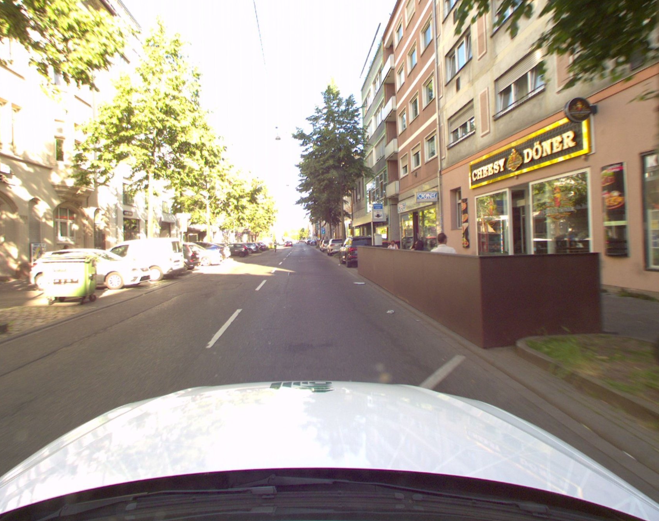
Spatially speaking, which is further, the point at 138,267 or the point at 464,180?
the point at 464,180

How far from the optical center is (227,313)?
7613 millimetres

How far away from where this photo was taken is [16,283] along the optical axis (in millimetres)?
14305

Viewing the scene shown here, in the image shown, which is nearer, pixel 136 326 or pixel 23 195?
pixel 136 326

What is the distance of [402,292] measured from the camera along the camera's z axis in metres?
9.53

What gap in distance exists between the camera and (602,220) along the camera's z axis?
9.13 metres

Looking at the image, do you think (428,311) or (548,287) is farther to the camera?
(428,311)

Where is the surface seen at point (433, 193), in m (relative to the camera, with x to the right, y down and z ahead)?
(4.90, -3.21, 18.62)

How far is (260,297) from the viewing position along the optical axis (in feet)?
31.7

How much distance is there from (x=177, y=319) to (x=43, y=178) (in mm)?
15393

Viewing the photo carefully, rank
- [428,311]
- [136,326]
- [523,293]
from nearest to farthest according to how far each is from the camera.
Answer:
[523,293] → [136,326] → [428,311]

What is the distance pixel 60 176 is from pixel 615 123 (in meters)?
21.8

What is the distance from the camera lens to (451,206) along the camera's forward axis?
17.2m

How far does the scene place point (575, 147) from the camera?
958cm

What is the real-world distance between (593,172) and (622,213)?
47.3 inches

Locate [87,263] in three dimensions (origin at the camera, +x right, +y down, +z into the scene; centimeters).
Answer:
(-660, 9, 969)

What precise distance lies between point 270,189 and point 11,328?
5772cm

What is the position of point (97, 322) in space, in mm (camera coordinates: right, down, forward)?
(-4706, 1235, 7296)

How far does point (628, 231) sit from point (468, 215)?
747 centimetres

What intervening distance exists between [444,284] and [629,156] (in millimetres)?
5091

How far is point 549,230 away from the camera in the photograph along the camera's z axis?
36.6 feet

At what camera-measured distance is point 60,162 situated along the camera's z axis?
17.9 m

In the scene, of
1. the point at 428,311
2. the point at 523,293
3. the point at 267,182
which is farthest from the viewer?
the point at 267,182
